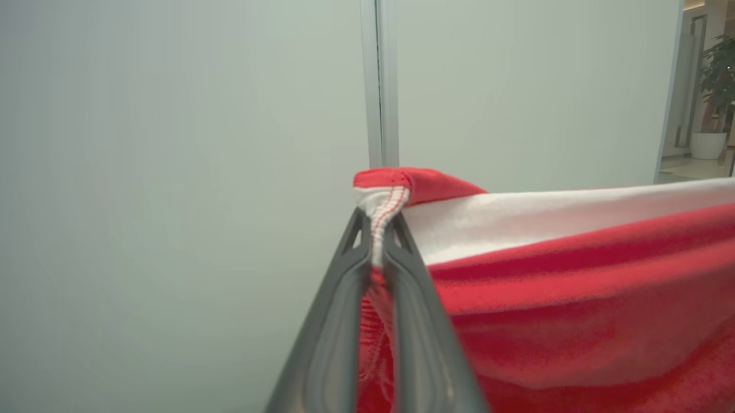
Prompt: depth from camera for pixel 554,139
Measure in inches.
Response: 23.0 inches

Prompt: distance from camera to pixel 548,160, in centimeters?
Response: 60.0 centimeters

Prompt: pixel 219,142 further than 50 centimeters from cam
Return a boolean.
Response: false

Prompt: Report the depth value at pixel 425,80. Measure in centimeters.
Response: 49.4 centimeters

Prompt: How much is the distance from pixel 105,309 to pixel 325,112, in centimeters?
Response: 48.2 centimeters

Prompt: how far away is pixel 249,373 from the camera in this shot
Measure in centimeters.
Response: 53.2 centimeters

